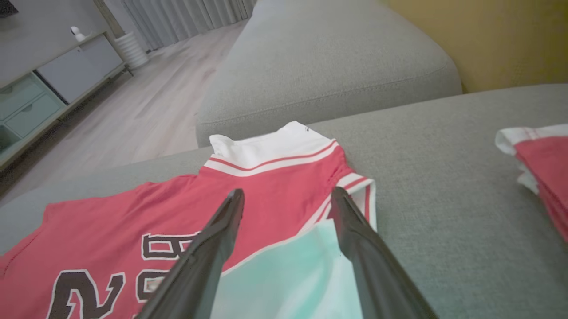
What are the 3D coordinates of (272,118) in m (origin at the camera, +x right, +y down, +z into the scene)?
(-0.022, -0.115, 0.424)

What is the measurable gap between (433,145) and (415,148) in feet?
0.053

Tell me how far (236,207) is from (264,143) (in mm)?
189

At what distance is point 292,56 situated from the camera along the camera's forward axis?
478mm

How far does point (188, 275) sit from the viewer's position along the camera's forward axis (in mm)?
63

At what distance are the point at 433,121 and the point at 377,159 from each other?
0.088m

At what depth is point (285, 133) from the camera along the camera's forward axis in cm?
28.3

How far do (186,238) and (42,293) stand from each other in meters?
0.143

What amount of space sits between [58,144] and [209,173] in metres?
2.210

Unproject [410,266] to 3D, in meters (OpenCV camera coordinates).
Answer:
(0.079, 0.056, 0.136)

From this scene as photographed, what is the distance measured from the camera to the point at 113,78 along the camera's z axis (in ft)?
8.337

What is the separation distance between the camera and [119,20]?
105.64 inches

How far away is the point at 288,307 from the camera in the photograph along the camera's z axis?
13.2 centimetres

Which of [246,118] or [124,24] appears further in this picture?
[124,24]

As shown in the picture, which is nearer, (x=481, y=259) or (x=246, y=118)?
(x=481, y=259)

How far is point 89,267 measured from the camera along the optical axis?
19.0 centimetres

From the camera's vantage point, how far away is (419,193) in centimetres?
16.9

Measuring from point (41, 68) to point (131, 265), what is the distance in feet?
7.822

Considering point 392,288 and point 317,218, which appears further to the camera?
point 317,218

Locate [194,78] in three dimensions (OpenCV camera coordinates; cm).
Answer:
(-72.9, -80.4, 175.5)

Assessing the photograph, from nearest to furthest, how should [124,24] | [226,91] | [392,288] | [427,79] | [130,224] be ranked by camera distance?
[392,288]
[130,224]
[427,79]
[226,91]
[124,24]

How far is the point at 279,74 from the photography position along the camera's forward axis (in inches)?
17.77

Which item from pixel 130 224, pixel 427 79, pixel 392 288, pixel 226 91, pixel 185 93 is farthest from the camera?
pixel 185 93
